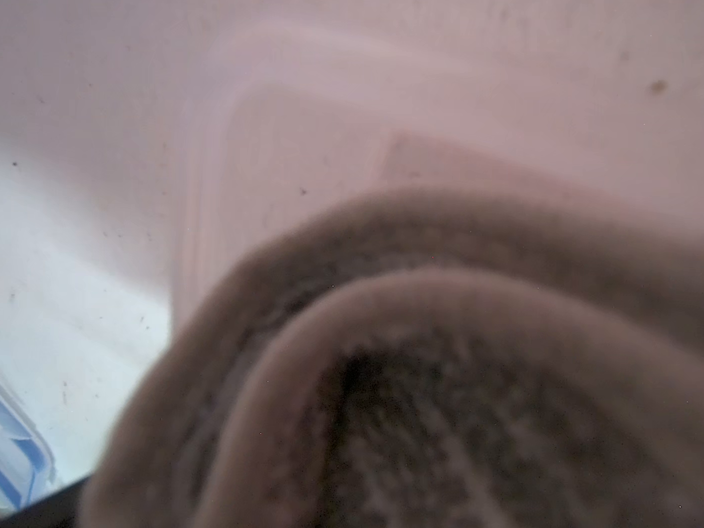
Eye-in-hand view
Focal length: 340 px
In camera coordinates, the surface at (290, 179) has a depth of 9 centimeters.
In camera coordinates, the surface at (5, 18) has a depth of 12 centimeters.
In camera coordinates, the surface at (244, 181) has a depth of 9 centimeters.
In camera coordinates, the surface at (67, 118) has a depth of 12 centimeters.
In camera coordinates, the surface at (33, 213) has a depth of 15 centimeters.
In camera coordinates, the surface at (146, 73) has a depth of 10 centimeters.
